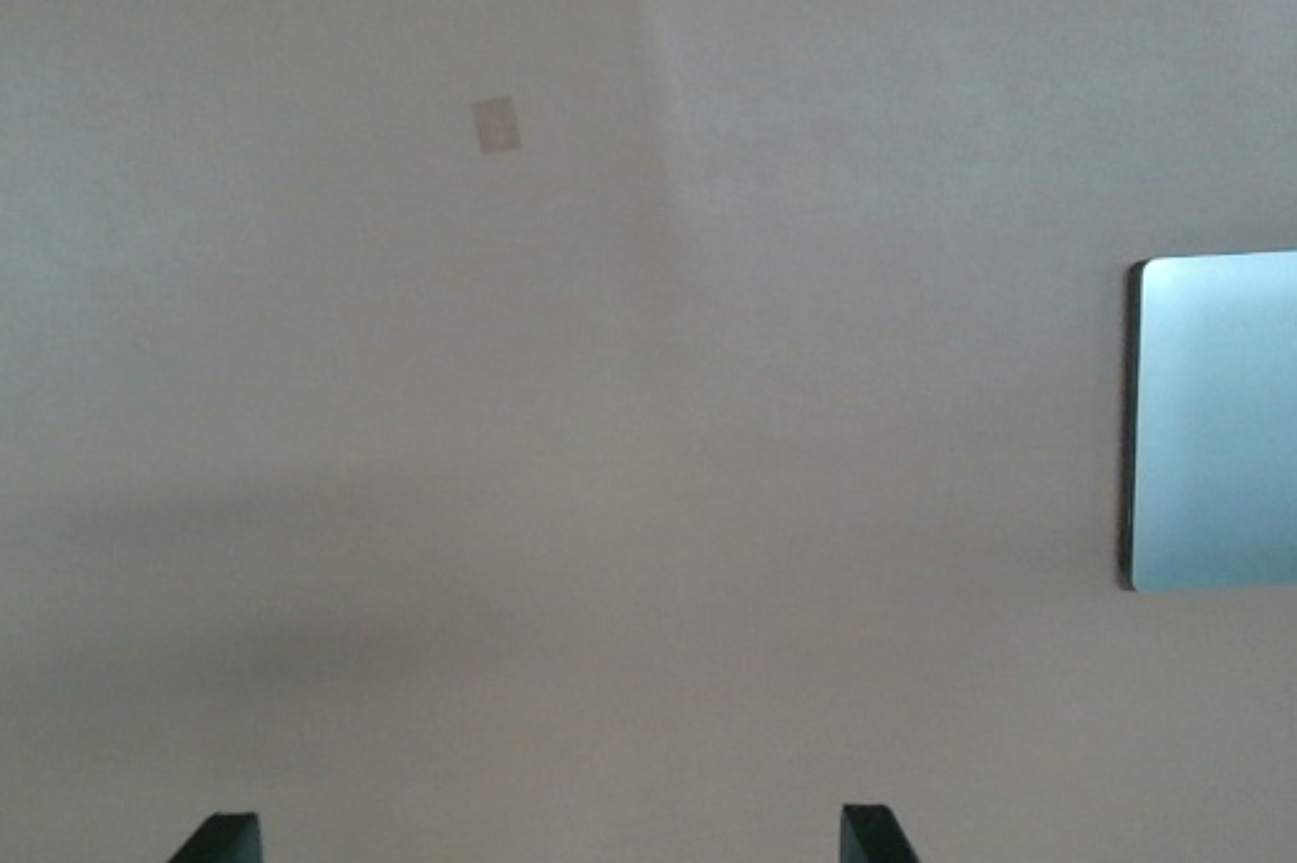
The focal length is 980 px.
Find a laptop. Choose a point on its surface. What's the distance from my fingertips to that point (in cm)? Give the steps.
Where the fingertips would meet: at (557, 827), depth ≈ 16.4 cm
Laptop: at (1275, 359), depth ≈ 59.8 cm
Ahead = object depth - fingertip depth = 59.8 - 16.4 = 43.4 cm
Right of the fingertips ≈ 41.6 cm
Down from the fingertips ≈ -12.3 cm
Distance = √(ahead² + right² + down²) = √(43.4² + 41.6² + (-12.3)²) = 61.4 cm
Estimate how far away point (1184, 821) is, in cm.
65.8
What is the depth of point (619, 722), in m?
0.630
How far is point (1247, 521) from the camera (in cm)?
61.5
